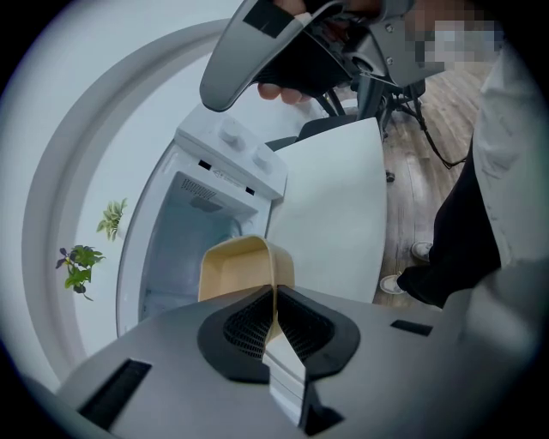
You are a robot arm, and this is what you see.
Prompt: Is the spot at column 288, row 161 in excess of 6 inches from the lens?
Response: Yes

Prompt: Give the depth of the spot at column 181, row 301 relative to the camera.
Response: The distance from the camera to the spot at column 181, row 301 is 12.4 inches.

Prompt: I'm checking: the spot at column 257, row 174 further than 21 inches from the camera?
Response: No

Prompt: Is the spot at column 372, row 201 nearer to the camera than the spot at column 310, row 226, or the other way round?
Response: Of the two, the spot at column 310, row 226 and the spot at column 372, row 201, the one nearest the camera is the spot at column 372, row 201.

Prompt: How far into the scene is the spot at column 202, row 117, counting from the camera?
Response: From where the picture was taken, the spot at column 202, row 117 is about 6.3 inches away.

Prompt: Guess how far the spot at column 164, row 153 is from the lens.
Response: Seen from the camera, the spot at column 164, row 153 lies at a depth of 5.8 inches.

